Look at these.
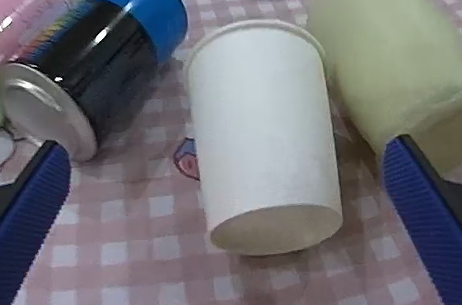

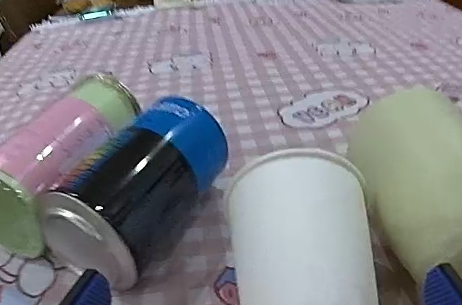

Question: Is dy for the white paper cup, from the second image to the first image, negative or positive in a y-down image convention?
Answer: negative

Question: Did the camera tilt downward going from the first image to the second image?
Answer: no

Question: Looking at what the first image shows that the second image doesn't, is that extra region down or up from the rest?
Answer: down

